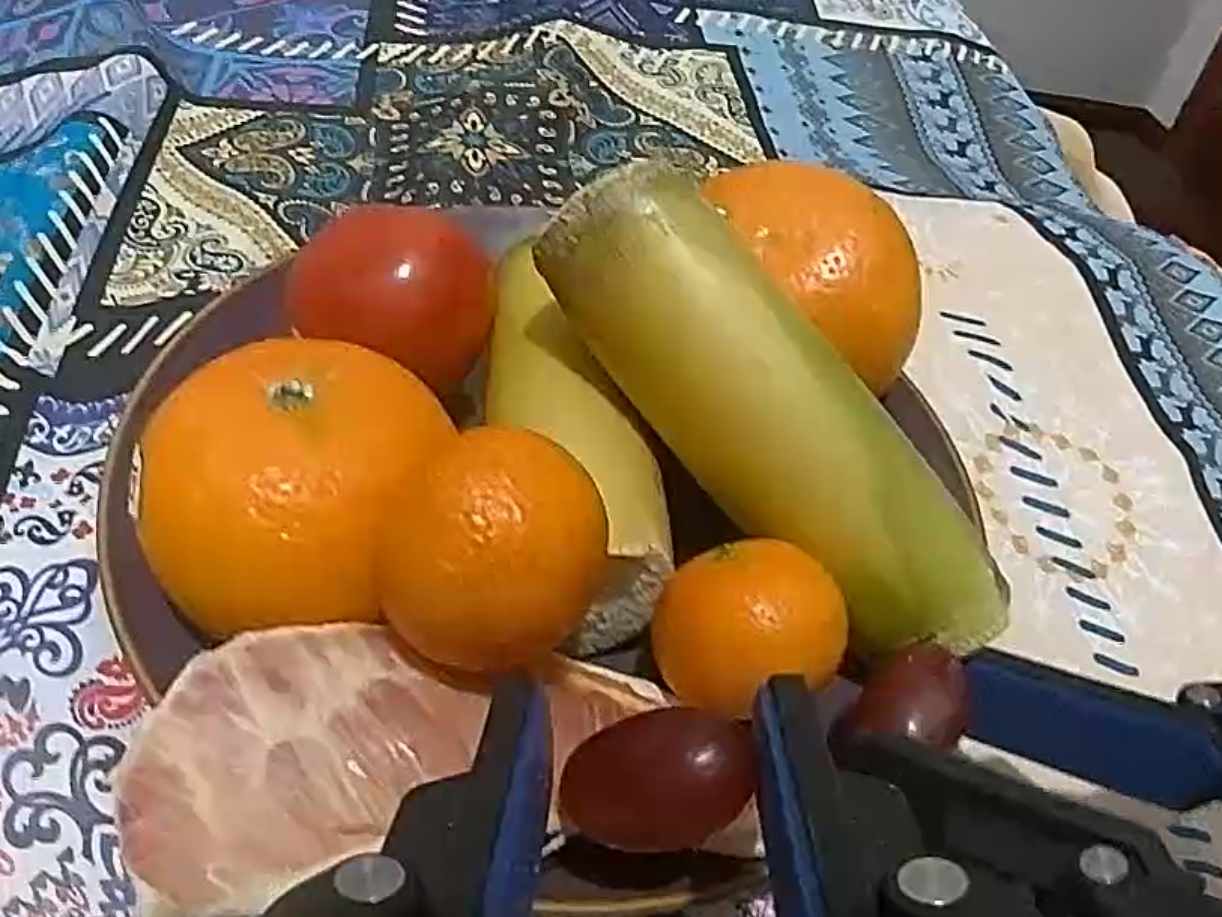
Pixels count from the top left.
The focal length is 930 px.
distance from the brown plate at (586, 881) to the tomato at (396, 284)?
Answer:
124 mm
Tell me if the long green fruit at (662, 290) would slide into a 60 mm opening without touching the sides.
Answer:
yes
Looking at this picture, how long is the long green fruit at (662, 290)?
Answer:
112 mm
